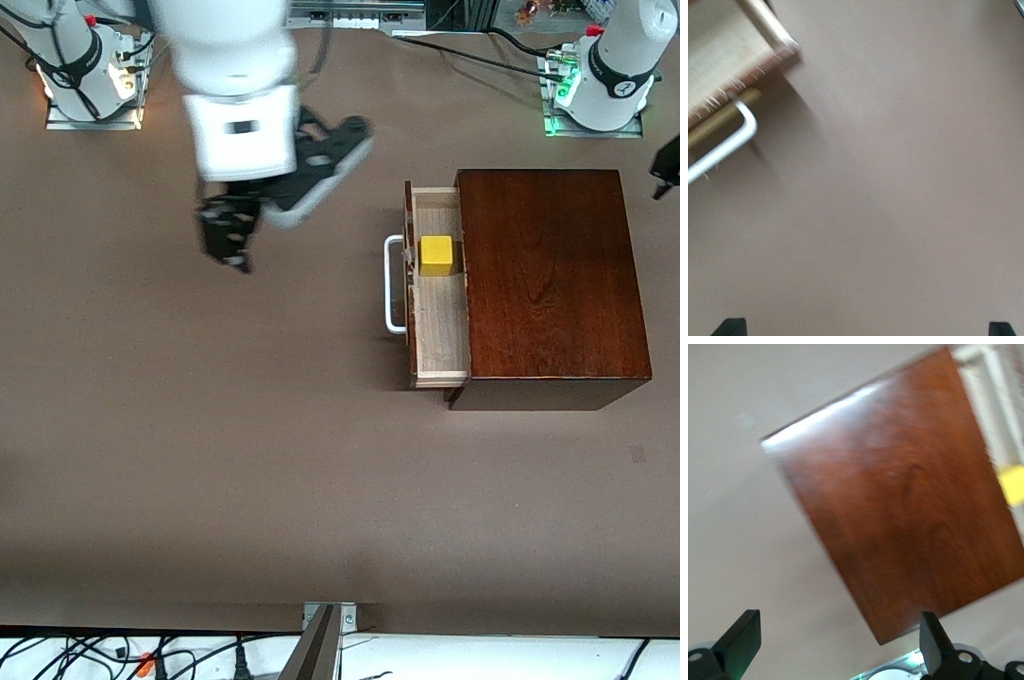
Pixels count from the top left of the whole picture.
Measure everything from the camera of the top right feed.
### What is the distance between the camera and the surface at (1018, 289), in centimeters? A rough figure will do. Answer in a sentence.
It's about 60 centimeters away.

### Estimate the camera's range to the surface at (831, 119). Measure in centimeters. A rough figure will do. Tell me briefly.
60 centimeters from the camera.

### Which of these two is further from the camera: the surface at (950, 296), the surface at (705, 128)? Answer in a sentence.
The surface at (950, 296) sits farther back.

